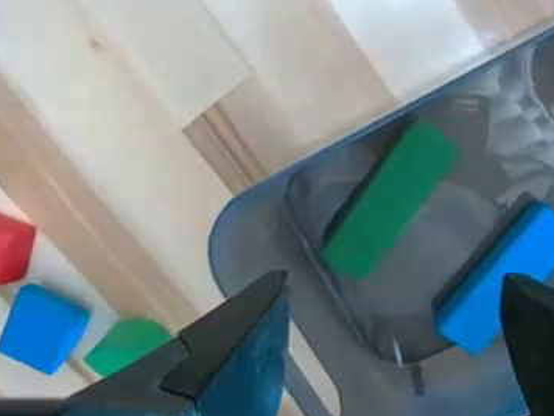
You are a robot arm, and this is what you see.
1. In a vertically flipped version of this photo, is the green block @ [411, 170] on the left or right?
Right
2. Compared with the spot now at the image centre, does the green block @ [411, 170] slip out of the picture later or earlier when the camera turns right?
Later
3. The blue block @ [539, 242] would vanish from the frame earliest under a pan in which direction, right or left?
Left
